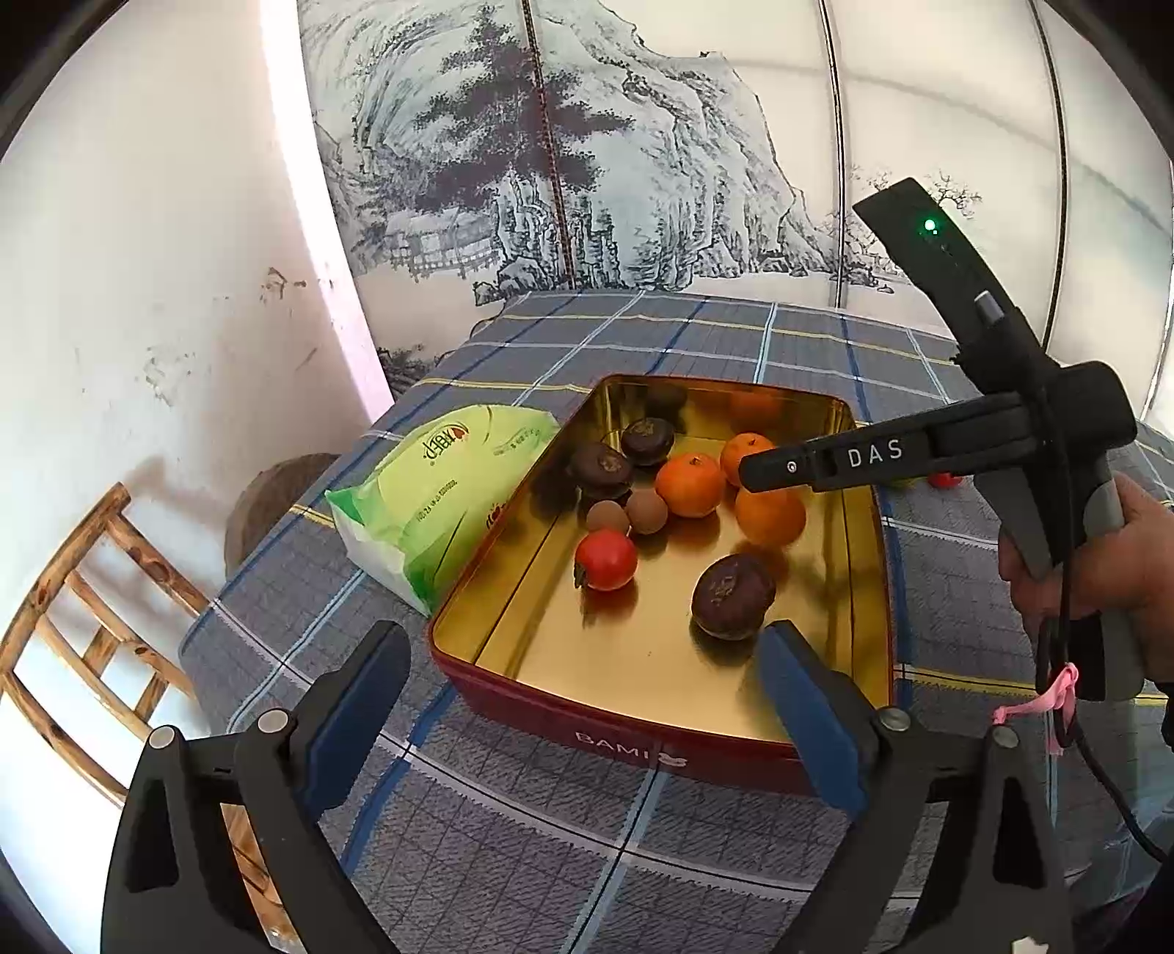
Input: After rotating the picture a whole turn, is the green packet at x=417, y=518 on the right or left of the dark round fruit at x=735, y=591?
Output: left
Input: If someone behind the camera can't find the green packet at x=417, y=518, should I say check to the left or right of the red tomato at x=605, y=558?
Output: left
